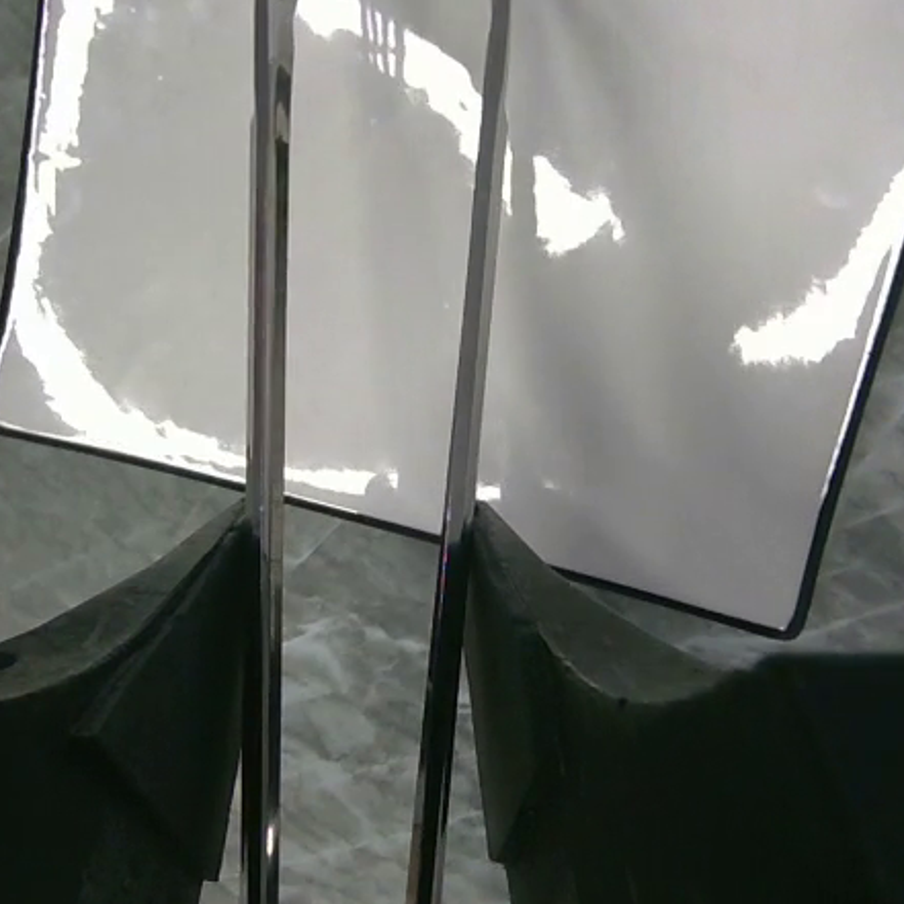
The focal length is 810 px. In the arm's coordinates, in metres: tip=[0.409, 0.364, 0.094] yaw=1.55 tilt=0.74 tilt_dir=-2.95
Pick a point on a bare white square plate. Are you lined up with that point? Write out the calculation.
Bare white square plate: pixel (681, 197)
Spot straight below the gripper: (414, 455)
Offset right in the image ≈ 0.062 m
Offset up in the image ≈ 0.062 m
Image right, in the arm's axes = (cos(yaw), sin(yaw)) = (cos(1.55), sin(1.55)) = (0.021, 1.000)
Image up, in the arm's axes = (-sin(yaw), cos(yaw)) = (-1.000, 0.021)
Move = offset right × image right + offset up × image up = 0.062 × (0.021, 1.000) + 0.062 × (-1.000, 0.021) = (-0.061, 0.063) m
Target = tip + move = (0.409, 0.364) + (-0.061, 0.063) = (0.348, 0.427) m
Length of the move = √((-0.061)² + 0.063²) = 0.088 m
Lined up (within 0.02 m)? 0.088 ≥ 0.02, so no
